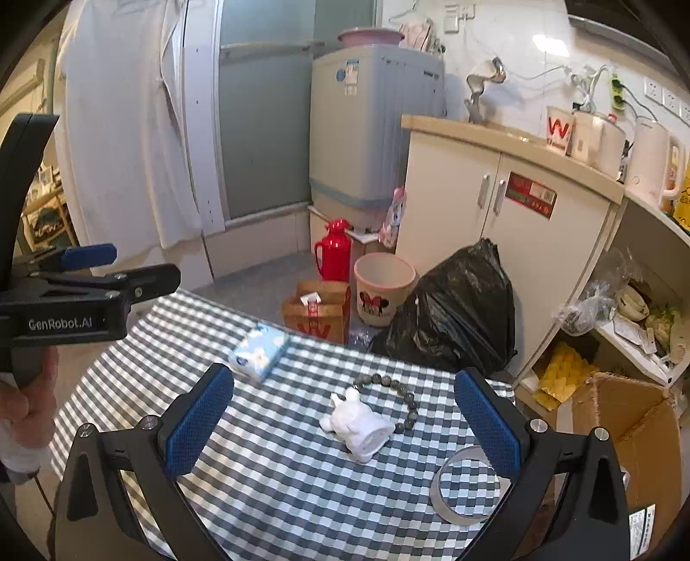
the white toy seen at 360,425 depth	22.3 centimeters
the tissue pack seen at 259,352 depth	31.5 centimeters
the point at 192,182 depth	98.6 centimeters
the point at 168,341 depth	33.7 centimeters
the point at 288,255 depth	151.8 centimeters
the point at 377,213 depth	107.5 centimeters
